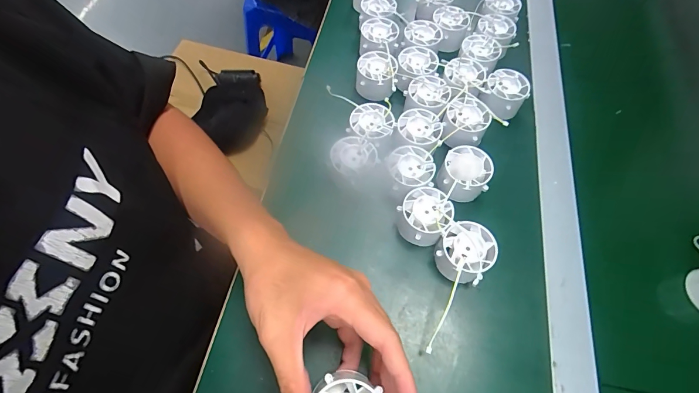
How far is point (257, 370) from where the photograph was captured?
30.8 cm

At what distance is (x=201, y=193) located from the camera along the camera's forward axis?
30.3 centimetres

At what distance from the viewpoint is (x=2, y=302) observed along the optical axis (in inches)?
6.99

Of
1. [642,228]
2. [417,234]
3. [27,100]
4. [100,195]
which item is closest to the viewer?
[27,100]

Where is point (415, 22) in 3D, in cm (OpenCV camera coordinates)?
(8.5, -22.5, 45.7)

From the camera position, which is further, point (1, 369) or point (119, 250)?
point (119, 250)

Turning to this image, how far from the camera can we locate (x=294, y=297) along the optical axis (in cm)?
23.5

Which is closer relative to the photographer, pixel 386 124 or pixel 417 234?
pixel 417 234

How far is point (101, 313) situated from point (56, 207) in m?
0.08

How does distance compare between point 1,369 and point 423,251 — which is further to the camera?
point 423,251

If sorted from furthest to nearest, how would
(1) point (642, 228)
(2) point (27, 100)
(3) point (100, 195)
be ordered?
(1) point (642, 228), (3) point (100, 195), (2) point (27, 100)

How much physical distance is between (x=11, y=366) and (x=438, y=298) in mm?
315

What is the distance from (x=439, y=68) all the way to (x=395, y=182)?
163 mm

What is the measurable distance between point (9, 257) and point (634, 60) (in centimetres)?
152.7

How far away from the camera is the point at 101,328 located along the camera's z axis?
0.764 feet

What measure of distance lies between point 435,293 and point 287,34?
1.28 meters

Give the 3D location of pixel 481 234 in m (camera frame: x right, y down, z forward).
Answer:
(0.123, 0.035, 0.330)

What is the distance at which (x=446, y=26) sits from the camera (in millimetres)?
468

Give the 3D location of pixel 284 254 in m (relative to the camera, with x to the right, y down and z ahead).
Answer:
(-0.048, 0.043, 0.259)

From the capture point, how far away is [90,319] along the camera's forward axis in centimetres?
22.7

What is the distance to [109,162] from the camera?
0.813ft

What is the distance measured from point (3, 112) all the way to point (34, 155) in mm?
25

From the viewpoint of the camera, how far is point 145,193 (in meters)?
0.28
